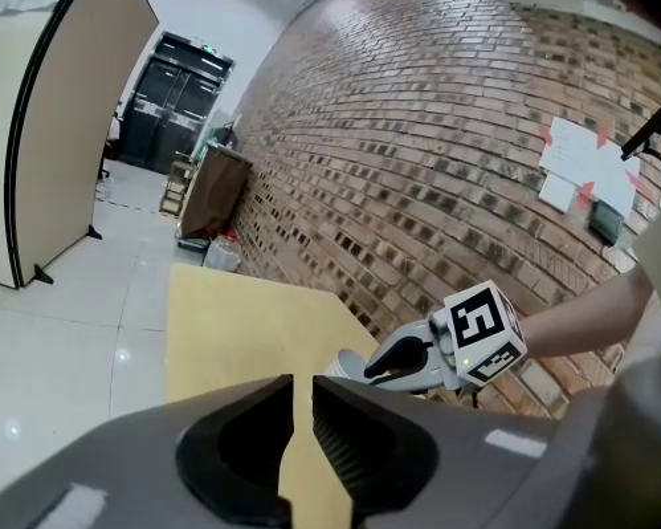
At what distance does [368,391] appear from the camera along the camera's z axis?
79 millimetres

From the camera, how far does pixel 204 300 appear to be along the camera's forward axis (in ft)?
1.19

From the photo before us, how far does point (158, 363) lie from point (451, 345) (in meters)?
1.19

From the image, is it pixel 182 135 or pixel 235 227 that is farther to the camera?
pixel 182 135

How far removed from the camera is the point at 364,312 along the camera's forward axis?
0.72m

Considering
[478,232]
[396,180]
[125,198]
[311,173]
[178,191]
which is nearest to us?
[478,232]

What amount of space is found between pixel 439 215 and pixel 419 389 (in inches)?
22.07

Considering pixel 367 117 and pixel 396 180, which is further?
pixel 367 117

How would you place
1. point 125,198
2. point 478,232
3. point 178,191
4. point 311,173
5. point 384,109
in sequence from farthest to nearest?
point 178,191, point 125,198, point 311,173, point 384,109, point 478,232

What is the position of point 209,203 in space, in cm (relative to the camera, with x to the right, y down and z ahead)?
(-103.6, -55.7, 153.2)

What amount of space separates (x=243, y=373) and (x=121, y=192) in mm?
3369

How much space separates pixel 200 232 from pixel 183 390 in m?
1.80

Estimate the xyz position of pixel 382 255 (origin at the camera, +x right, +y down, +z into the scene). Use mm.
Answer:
(187, -34, 727)

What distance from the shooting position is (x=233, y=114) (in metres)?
3.51

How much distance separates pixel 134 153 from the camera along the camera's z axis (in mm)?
2771

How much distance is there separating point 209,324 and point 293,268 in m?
0.74

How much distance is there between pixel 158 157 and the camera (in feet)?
10.36

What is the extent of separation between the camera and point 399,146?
0.76 meters

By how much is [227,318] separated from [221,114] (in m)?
4.71

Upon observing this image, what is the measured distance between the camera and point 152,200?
7.154 feet

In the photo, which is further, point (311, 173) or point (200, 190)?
point (200, 190)

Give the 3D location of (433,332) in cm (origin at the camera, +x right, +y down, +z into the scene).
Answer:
(13.1, 8.2, 23.3)

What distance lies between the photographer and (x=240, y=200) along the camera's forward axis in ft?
6.13
